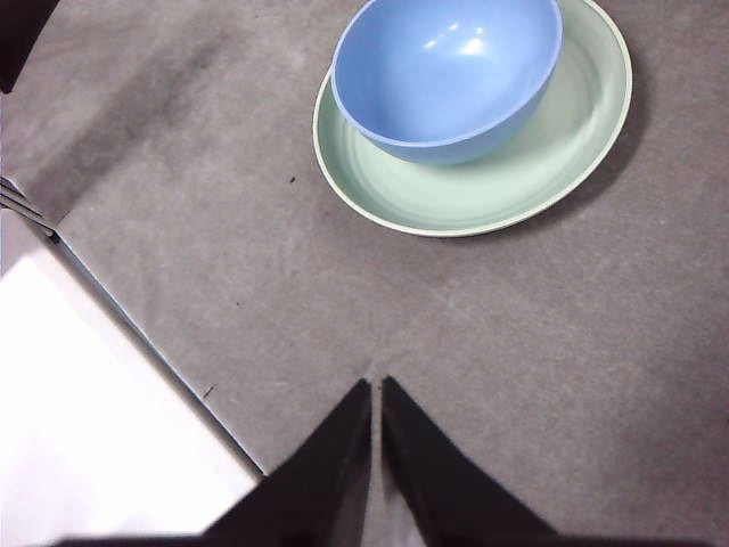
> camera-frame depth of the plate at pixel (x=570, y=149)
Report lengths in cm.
31.2 centimetres
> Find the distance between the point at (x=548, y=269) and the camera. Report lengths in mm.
295 millimetres
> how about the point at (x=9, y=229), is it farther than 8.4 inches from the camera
yes
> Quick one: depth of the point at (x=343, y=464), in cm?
8.3 centimetres
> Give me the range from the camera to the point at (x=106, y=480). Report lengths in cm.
32.8 centimetres
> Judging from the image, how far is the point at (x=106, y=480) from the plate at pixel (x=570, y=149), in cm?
35.6 centimetres
